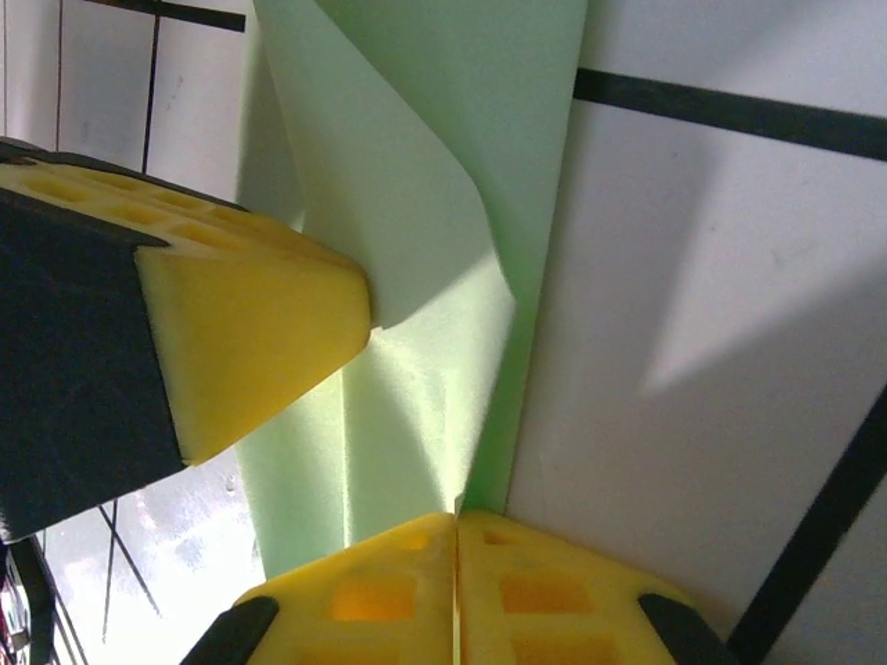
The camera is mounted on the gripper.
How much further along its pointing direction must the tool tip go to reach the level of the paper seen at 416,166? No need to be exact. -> approx. 1 inch
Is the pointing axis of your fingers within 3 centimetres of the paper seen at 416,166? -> no
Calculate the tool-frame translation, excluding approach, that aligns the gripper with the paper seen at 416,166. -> 0.7 centimetres left and 5.7 centimetres up
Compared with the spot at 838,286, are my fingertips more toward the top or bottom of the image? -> bottom
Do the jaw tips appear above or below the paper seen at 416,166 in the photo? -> below
